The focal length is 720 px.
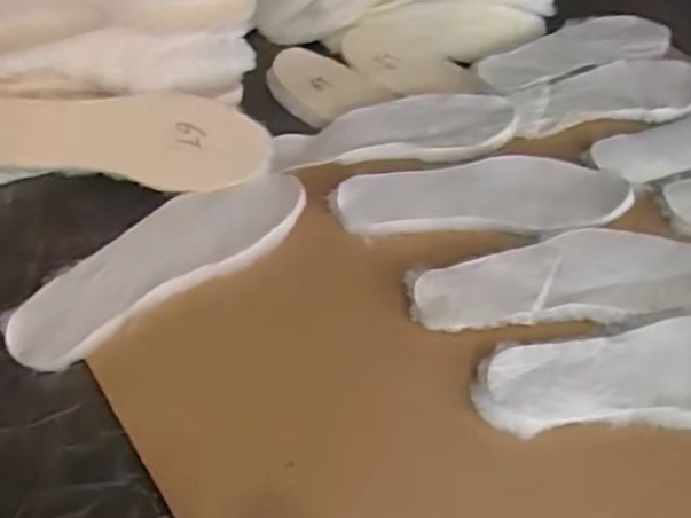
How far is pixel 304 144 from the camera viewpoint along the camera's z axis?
761mm

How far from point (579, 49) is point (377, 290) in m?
0.447

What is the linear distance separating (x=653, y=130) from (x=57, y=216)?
0.622 meters

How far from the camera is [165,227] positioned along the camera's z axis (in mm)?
643

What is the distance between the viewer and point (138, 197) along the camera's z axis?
0.689 metres

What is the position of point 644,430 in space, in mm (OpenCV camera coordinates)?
(223, 127, 544)

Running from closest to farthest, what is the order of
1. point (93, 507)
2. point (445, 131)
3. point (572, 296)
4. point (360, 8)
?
point (93, 507) < point (572, 296) < point (445, 131) < point (360, 8)

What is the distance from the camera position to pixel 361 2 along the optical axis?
868mm

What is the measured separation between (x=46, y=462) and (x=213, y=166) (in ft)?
0.992

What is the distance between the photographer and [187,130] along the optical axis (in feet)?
2.255

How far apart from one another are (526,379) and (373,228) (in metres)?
0.199

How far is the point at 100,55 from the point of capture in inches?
27.22

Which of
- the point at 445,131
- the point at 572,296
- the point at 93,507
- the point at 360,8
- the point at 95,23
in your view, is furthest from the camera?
the point at 360,8

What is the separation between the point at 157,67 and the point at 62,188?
0.153m

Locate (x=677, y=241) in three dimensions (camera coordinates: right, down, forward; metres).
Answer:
(0.308, -0.017, 0.667)

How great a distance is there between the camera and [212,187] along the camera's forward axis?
692 millimetres

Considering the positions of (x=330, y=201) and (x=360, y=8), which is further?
(x=360, y=8)

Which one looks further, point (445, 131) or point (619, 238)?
point (445, 131)

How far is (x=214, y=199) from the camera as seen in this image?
667mm

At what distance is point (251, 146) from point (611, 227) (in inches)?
13.77

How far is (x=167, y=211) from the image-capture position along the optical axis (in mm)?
660

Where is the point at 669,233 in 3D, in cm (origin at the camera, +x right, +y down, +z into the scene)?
(30.7, -2.5, 68.2)

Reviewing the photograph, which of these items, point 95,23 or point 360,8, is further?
point 360,8
